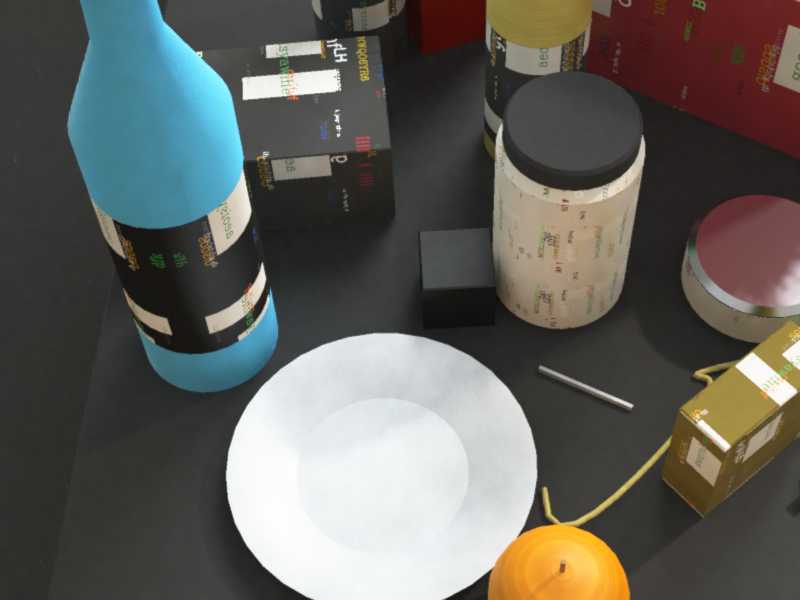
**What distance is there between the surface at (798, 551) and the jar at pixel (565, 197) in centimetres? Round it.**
Approx. 22 cm

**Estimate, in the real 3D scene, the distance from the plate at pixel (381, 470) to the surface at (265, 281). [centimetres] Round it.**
Approx. 12 cm

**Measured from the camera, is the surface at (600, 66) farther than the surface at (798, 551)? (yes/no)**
Yes

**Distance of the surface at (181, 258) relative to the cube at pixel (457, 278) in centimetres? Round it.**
Approx. 16 cm

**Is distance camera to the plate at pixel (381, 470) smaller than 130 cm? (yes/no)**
Yes

